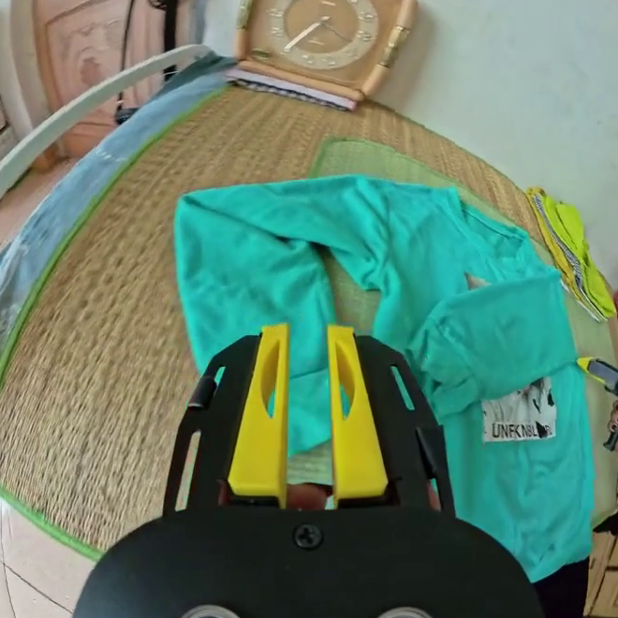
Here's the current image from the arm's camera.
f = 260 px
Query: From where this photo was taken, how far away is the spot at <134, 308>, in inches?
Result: That's 9.3 inches.
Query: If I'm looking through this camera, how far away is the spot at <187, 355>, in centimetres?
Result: Its depth is about 23.1 centimetres.
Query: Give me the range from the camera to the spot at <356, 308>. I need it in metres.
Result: Roughly 0.301 metres.
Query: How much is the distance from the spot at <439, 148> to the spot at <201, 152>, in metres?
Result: Roughly 0.588 metres in a straight line.
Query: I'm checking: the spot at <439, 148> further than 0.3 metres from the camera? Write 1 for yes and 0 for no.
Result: 1
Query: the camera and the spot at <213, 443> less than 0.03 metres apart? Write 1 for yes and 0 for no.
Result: 0
